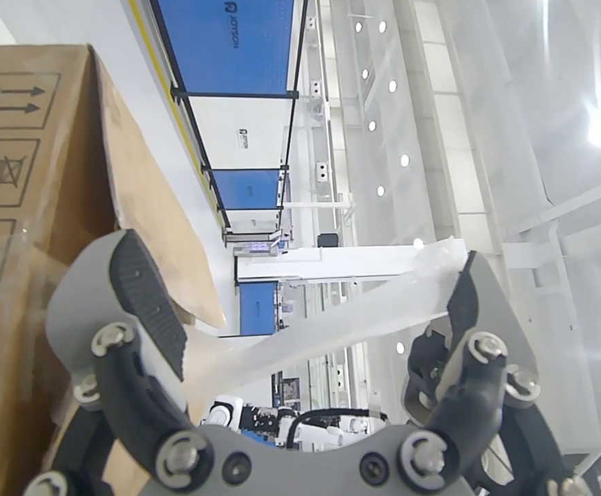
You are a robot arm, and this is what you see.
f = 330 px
Q1. How far off is the point at (236, 4) from whoever took this picture? (Unit: m) No need to be exact. Return JSON.
A1. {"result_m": 2.2}

Q2. Between the point at (283, 260) and the point at (7, 299), which is nearer the lens? Return JSON.
A2. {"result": "point at (7, 299)"}

Q3. Need depth of the point at (169, 80) from the camera. (Unit: m) No need to be exact. Return JSON.
A3. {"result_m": 2.8}

Q4. Depth to the point at (202, 180), please. (Unit: m) No need to be exact. Return JSON.
A4. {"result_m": 4.2}

Q5. How far would I have to move to get from the point at (169, 80) to the point at (25, 261) in a straight line? (Unit: m) No need to be exact. Return JSON.
A5. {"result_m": 3.2}

Q6. Which is the far one, the point at (25, 261) or the point at (122, 411)? Return JSON.
A6. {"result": "point at (25, 261)"}

